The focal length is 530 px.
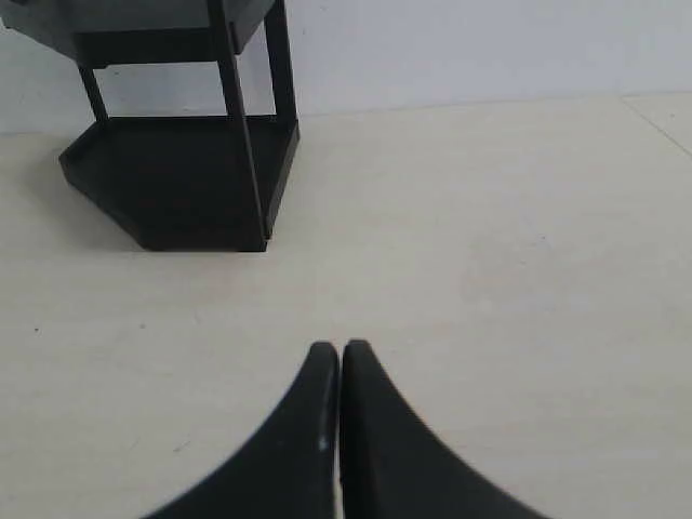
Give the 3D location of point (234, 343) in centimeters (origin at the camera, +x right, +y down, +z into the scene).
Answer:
(-7.5, 7.2, 36.4)

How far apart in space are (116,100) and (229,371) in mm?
454

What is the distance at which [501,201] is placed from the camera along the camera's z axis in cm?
48.9

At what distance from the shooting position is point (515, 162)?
547mm

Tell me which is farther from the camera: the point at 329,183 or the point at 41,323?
the point at 329,183

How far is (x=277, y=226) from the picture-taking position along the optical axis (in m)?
0.48

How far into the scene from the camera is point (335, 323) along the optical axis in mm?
374

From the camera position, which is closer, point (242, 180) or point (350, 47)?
point (242, 180)

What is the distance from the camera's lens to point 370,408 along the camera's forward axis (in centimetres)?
8.7

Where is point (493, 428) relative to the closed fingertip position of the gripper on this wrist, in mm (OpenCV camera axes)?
(84, 75, 180)

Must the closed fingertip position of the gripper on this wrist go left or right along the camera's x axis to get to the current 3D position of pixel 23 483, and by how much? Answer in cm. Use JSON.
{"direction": "left", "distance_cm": 17.2}

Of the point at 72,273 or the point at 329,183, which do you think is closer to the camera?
the point at 72,273

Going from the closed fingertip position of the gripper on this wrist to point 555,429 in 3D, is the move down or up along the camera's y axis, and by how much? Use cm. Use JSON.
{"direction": "down", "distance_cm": 7.5}

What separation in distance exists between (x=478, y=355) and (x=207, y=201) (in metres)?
0.28

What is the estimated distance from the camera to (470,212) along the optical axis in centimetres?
47.9

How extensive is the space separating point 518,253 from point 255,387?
9.05 inches

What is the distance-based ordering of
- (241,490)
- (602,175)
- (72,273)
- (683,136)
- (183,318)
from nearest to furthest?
(241,490)
(183,318)
(72,273)
(602,175)
(683,136)

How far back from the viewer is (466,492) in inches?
2.54

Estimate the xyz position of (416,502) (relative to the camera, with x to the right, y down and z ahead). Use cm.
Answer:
(0.8, 3.0, 6.2)

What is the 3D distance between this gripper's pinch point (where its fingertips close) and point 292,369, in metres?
0.23

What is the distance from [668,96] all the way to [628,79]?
0.185 ft

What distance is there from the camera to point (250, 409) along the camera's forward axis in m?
0.32

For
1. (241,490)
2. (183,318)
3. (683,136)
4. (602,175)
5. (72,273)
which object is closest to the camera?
(241,490)

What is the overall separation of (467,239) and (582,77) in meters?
0.34

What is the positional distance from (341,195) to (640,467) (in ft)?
1.07

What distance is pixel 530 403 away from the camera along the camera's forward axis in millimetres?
312

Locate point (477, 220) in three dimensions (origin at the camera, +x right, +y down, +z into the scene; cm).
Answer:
(11.6, -1.5, 46.7)
